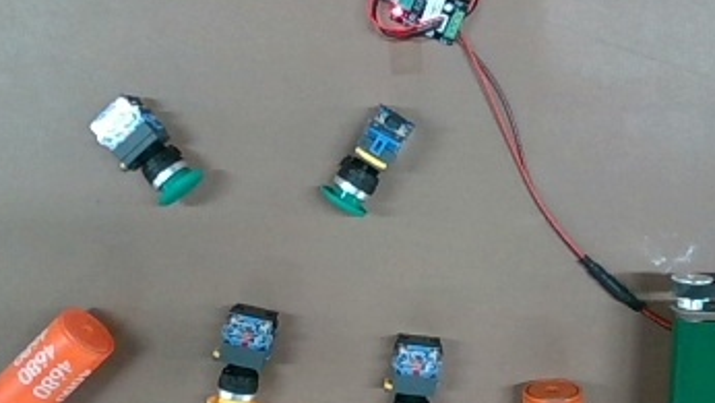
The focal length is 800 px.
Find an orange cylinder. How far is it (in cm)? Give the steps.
Pixel: (73, 346)
Edges: (28, 345), (73, 390)
Apparent span = √((73 - 28)² + (390 - 345)²) = 64 px
Physical span ≈ 4.5 cm
Depth = focal length · physical span / apparent span = 800 · 4.5 / 64 = 56.2 cm
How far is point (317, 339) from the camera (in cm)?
61.5
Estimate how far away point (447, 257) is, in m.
0.609
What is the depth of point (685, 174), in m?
0.603
